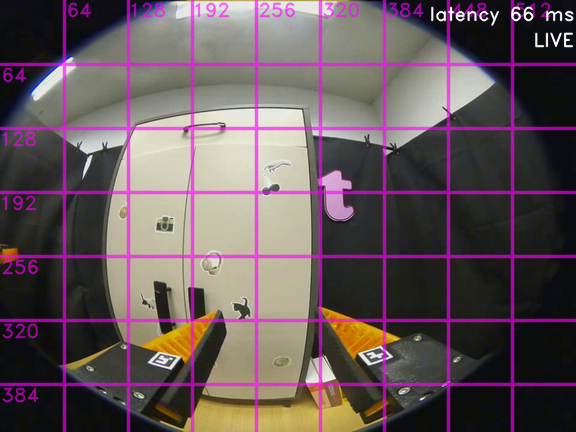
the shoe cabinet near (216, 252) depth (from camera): 35.4 cm
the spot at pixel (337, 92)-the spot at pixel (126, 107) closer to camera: The spot at pixel (126, 107)
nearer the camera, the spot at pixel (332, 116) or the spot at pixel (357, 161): The spot at pixel (357, 161)
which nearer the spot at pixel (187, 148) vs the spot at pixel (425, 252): The spot at pixel (187, 148)
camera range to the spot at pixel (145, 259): 33.7 cm
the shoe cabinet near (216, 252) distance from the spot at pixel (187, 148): 31.2 cm
